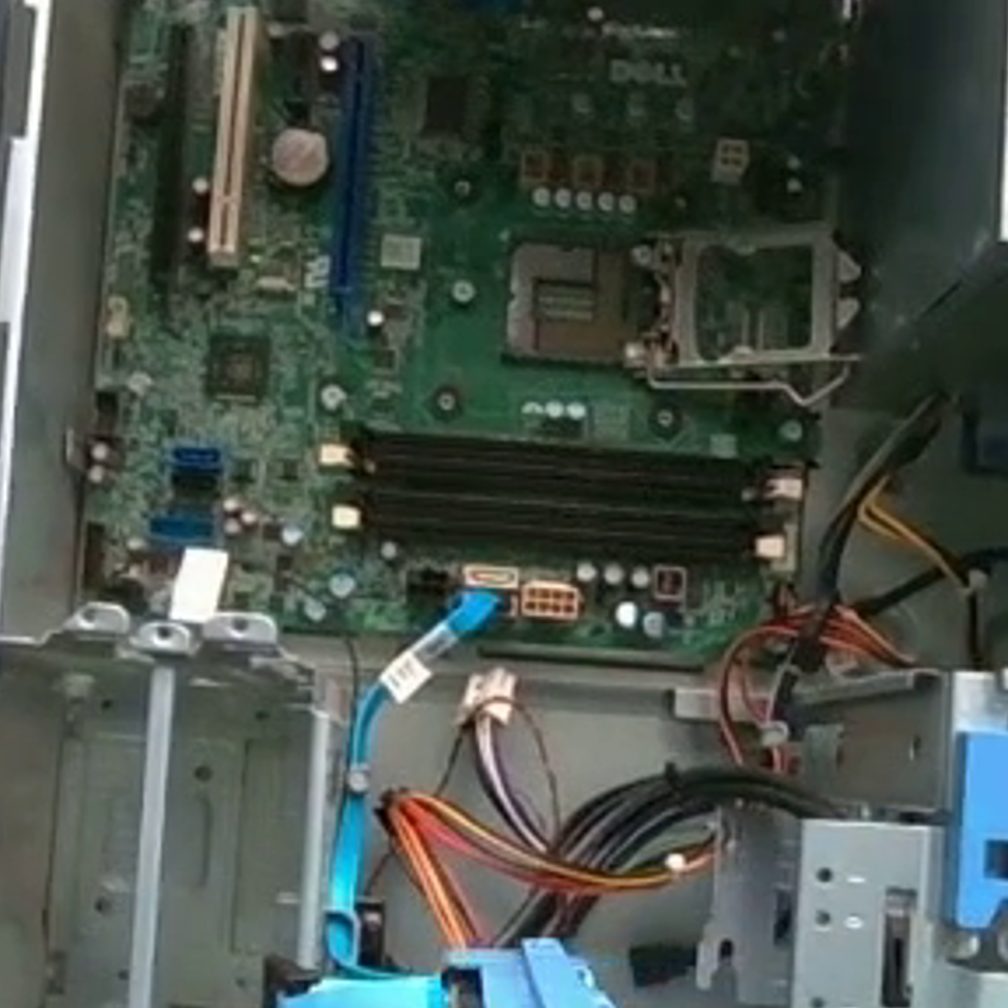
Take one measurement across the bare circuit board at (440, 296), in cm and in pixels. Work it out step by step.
True span ~ 24.5 cm
Endpoints: (110, 265), (838, 335)
Apparent span = sqrt((838 - 110)**2 + (335 - 265)**2) = 731 px
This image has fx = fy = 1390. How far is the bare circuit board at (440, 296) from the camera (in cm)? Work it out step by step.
Distance = focal length * true span / apparent span = 1390 * 24.5 / 731 = 46.6 cm
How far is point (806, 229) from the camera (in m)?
0.46
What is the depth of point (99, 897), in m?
0.48
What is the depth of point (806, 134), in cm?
47.4
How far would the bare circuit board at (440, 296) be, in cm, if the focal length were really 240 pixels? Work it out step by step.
Distance = focal length * true span / apparent span = 240 * 24.5 / 731 = 8.0 cm
